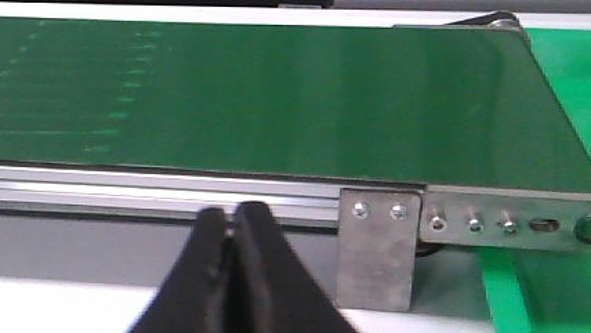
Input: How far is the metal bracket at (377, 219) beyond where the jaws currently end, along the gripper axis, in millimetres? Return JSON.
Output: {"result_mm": 151}
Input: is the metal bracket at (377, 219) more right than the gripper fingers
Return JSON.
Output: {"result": true}
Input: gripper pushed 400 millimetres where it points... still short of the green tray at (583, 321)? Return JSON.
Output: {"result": false}
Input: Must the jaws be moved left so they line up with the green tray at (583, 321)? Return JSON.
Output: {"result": false}
